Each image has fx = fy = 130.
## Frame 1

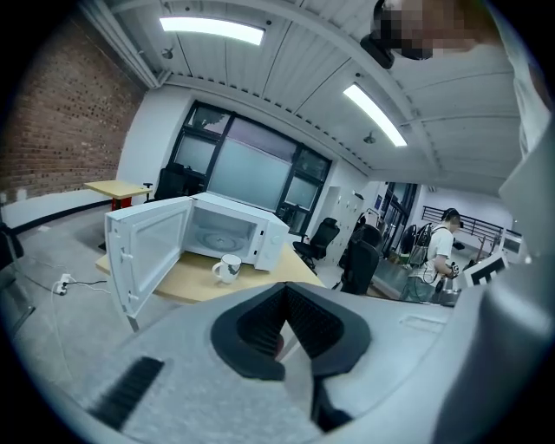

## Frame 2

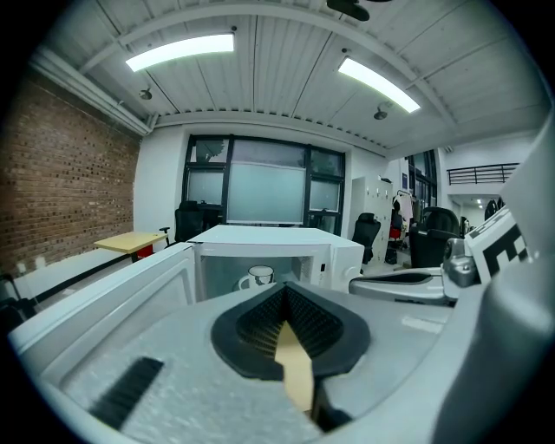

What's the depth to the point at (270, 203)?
About 2.68 m
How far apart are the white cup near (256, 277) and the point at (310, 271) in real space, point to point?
About 0.15 m
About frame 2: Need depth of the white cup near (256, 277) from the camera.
About 0.35 m
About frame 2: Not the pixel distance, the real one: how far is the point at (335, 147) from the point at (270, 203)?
About 1.97 m
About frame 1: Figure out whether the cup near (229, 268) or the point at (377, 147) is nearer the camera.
The cup near (229, 268)
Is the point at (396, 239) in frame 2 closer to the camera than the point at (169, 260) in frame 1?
No
